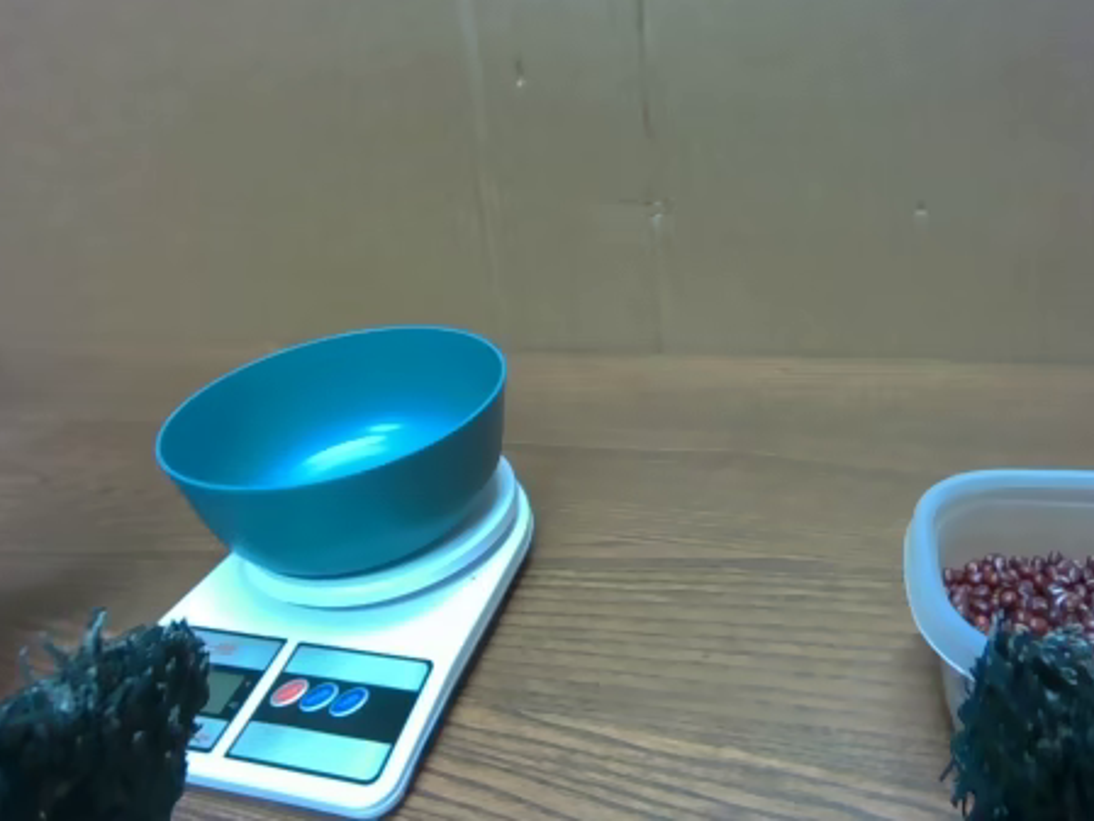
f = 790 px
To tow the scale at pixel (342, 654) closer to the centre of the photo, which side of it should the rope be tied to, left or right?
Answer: right
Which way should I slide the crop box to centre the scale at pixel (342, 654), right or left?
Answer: left
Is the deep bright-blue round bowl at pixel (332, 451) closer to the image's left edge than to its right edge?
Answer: yes
